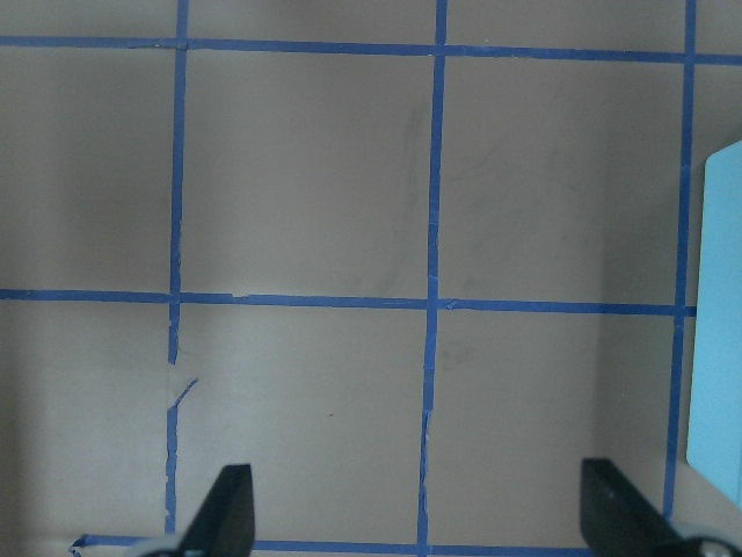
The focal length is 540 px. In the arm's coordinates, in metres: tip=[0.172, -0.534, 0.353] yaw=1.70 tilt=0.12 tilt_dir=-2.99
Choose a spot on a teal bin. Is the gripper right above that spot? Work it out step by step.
Teal bin: at (724, 315)
Spot straight below the gripper: (389, 347)
Offset right in the picture ≈ 0.295 m
Offset up in the picture ≈ 0.028 m
Picture right, in the arm's axes = (cos(yaw), sin(yaw)) = (cos(1.70), sin(1.70)) = (-0.129, 0.992)
Picture up, in the arm's axes = (-sin(yaw), cos(yaw)) = (-0.992, -0.129)
Move = offset right × picture right + offset up × picture up = 0.295 × (-0.129, 0.992) + 0.028 × (-0.992, -0.129) = (-0.066, 0.289) m
Goal = tip + move = (0.172, -0.534) + (-0.066, 0.289) = (0.106, -0.245) m
Distance to move = √((-0.066)² + 0.289²) = 0.296 m
Lined up (within 0.02 m)? 0.296 ≥ 0.02, so no
